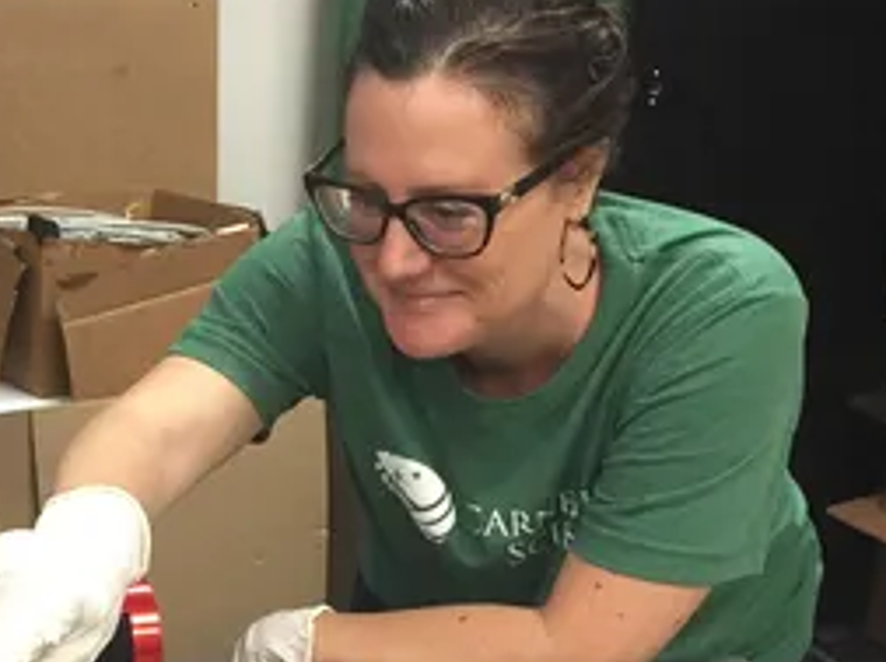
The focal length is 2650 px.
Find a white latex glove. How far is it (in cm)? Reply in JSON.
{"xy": [50, 593], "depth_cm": 125.5}
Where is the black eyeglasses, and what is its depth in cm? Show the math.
Position in the image: (414, 211)
Edge pixels: (309, 197), (555, 173)
Apparent size = √((555 − 309)² + (197 − 173)²) = 247 px
Actual size ≈ 13.1 cm
Depth = focal length × actual size / apparent size = 2650 × 13.1 / 247 = 140.5 cm
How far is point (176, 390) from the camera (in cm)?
160.7
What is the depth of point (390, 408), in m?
1.569
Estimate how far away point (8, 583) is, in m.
1.269
